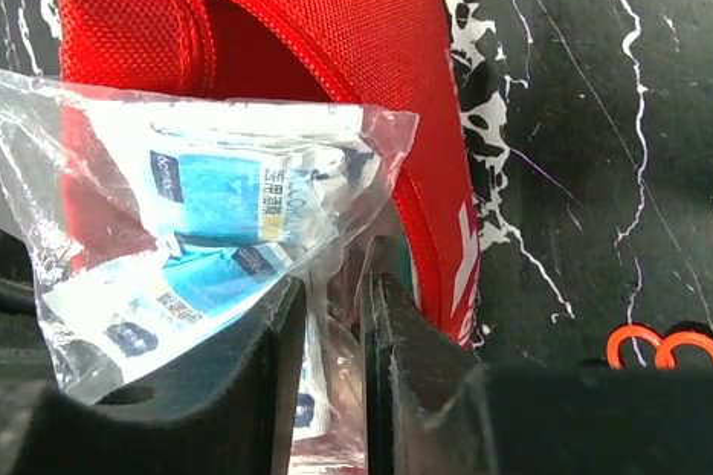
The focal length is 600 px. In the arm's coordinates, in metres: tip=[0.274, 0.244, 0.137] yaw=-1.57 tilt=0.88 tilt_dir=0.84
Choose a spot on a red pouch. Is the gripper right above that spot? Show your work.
Red pouch: pixel (338, 23)
Spot straight below the gripper: (331, 284)
Gap right in the image: about -0.005 m
Gap up in the image: about 0.062 m
Image right, in the arm's axes = (cos(yaw), sin(yaw)) = (cos(-1.57), sin(-1.57)) = (0.001, -1.000)
Image up, in the arm's axes = (-sin(yaw), cos(yaw)) = (1.000, 0.001)
Move = gap right * image right + gap up * image up = -0.005 * (0.001, -1.000) + 0.062 * (1.000, 0.001) = (0.062, 0.005) m
Goal = tip + move = (0.274, 0.244) + (0.062, 0.005) = (0.336, 0.249) m
Distance to move = sqrt(0.062^2 + 0.005^2) = 0.062 m
Lined up (within 0.02 m)? 0.062 >= 0.02, so no
